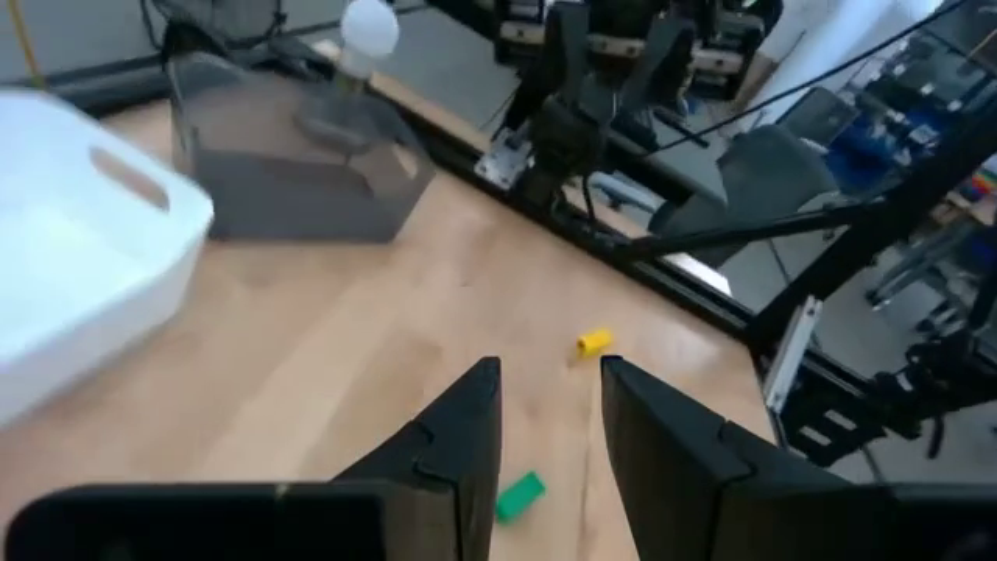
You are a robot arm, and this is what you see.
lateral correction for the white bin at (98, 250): left
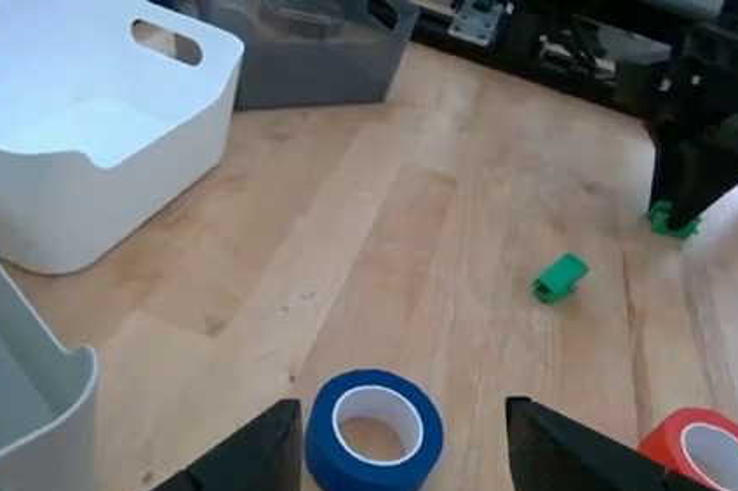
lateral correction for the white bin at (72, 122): left
